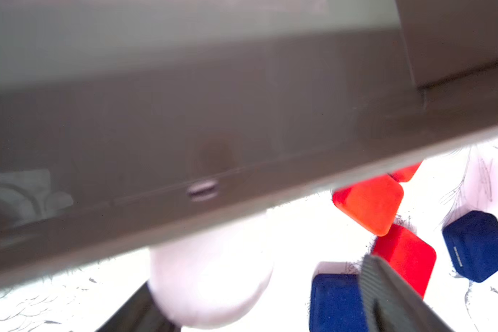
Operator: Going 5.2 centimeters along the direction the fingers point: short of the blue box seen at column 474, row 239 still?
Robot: Yes.
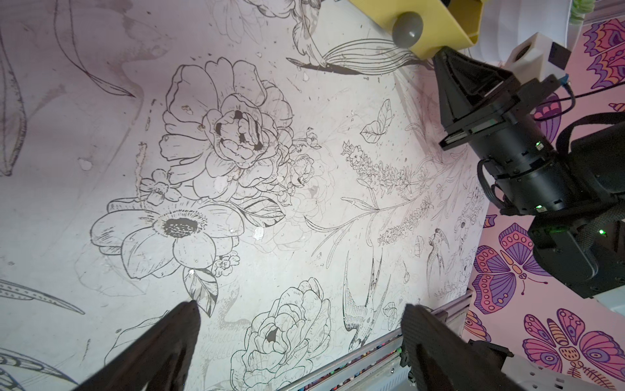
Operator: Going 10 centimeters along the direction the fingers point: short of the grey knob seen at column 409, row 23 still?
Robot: Yes.
